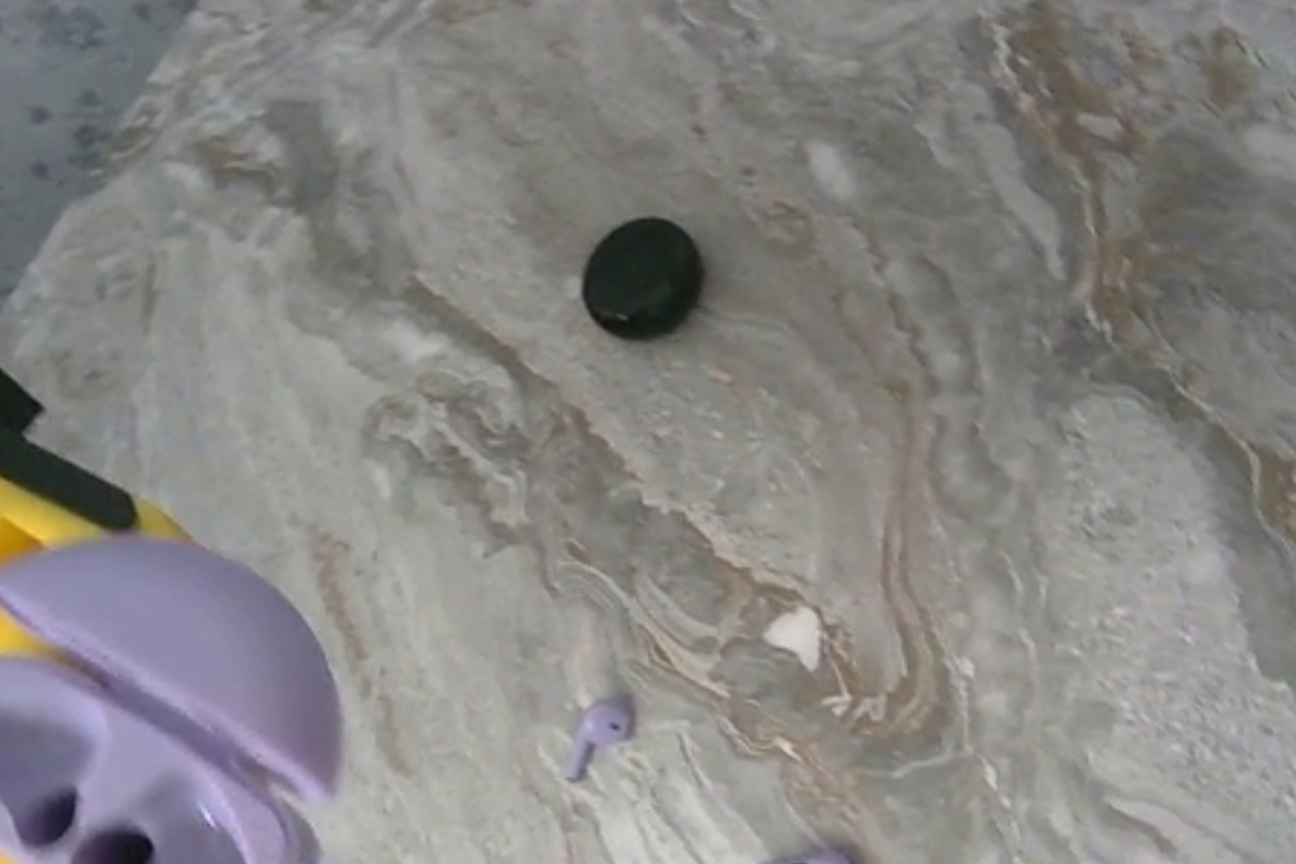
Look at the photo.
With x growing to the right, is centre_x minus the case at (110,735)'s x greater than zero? yes
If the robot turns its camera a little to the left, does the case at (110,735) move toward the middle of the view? yes
